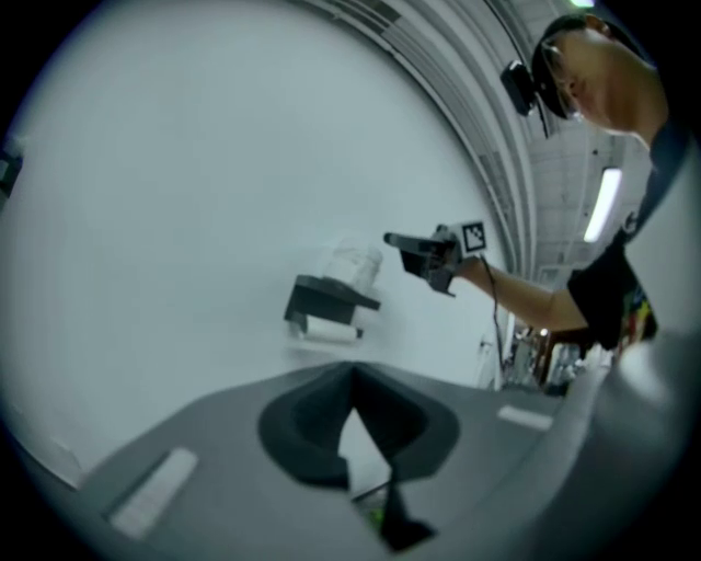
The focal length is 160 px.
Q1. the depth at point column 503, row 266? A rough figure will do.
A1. 1.97 meters from the camera.

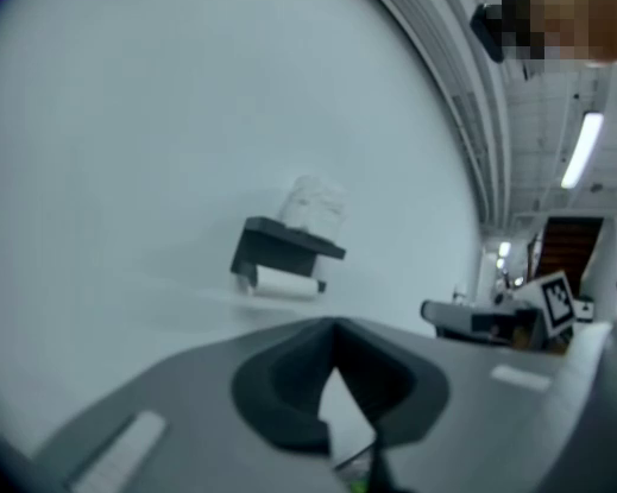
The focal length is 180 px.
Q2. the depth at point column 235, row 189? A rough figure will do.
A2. 0.30 meters from the camera.

